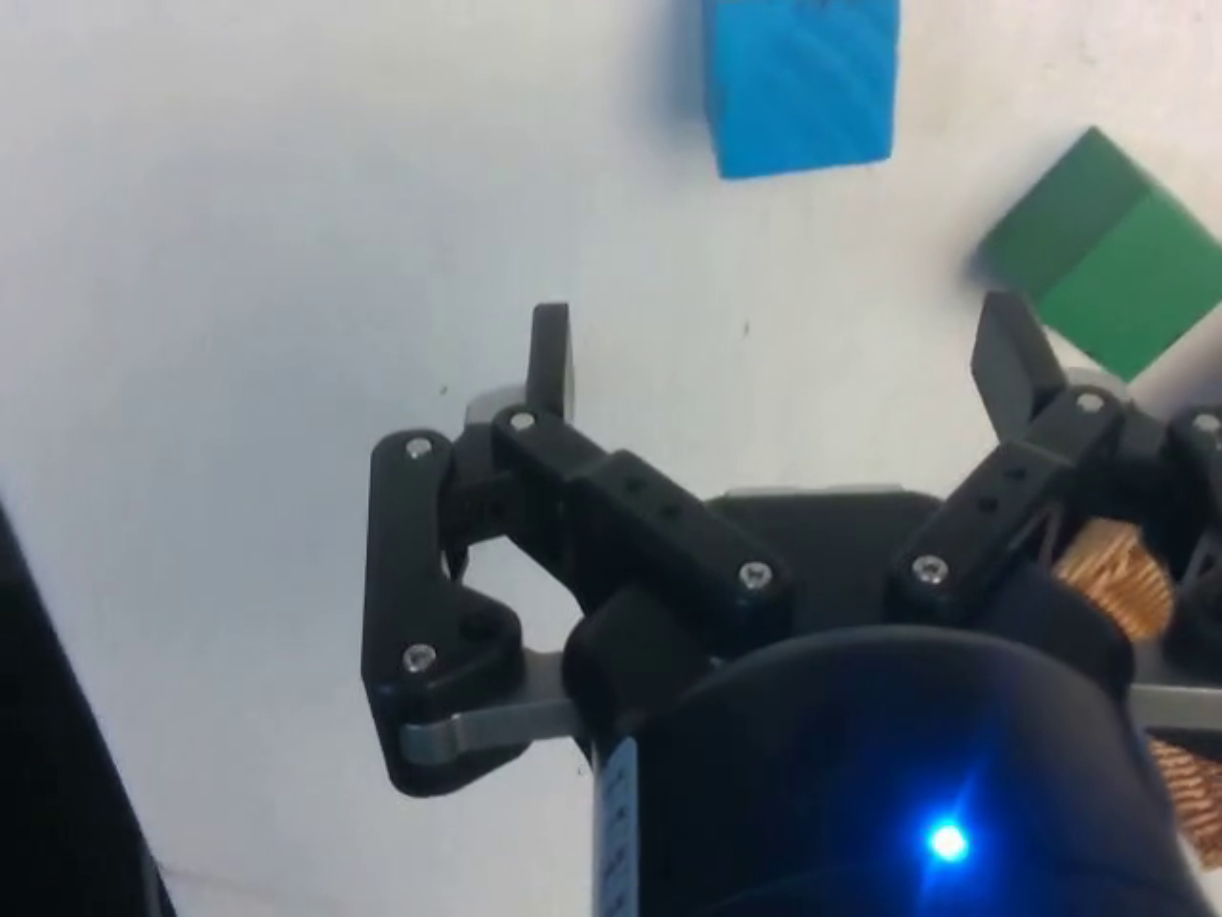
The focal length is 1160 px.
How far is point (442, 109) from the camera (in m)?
0.373
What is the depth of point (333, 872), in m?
0.613
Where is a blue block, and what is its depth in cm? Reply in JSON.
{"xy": [802, 83], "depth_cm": 31.3}
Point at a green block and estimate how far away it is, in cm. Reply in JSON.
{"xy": [1108, 258], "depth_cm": 35.4}
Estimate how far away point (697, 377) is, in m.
0.435
